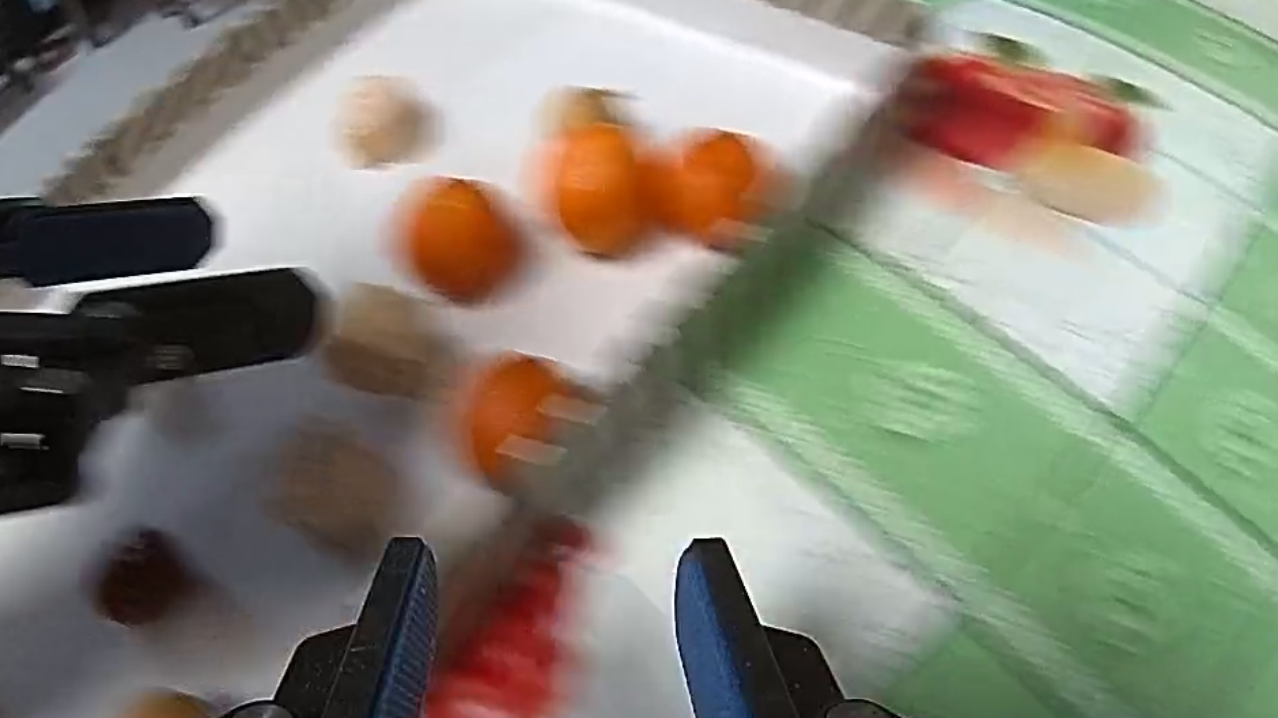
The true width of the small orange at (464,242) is 2.8 cm.
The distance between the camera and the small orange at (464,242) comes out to 20.7 cm.
